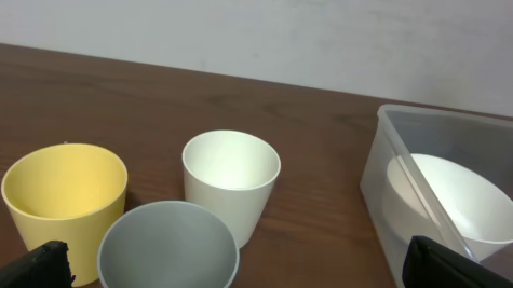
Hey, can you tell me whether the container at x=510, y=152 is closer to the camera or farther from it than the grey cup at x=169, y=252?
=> farther
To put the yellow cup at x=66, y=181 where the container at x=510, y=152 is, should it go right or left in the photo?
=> right
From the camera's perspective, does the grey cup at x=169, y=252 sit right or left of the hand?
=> left
